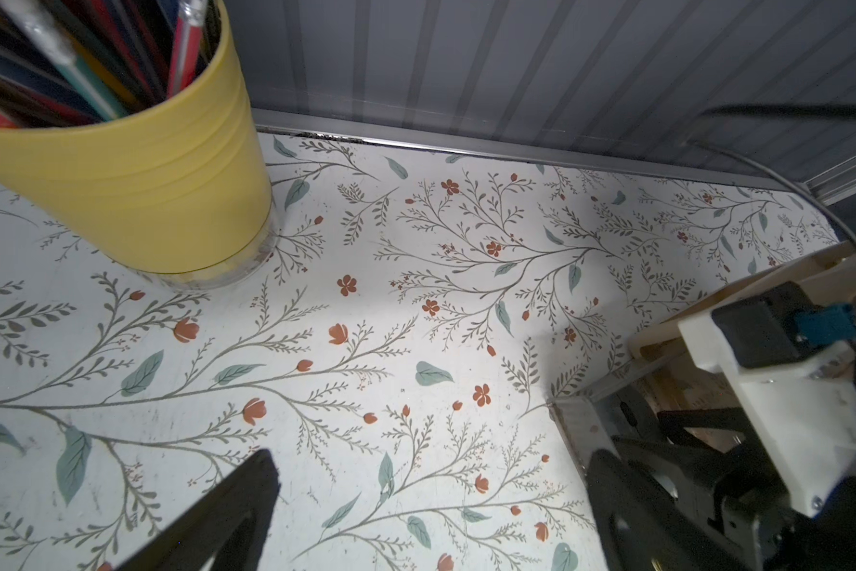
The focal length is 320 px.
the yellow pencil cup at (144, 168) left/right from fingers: 4 in to the left
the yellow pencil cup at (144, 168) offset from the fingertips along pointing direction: 3 in
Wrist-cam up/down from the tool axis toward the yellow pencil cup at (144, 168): up
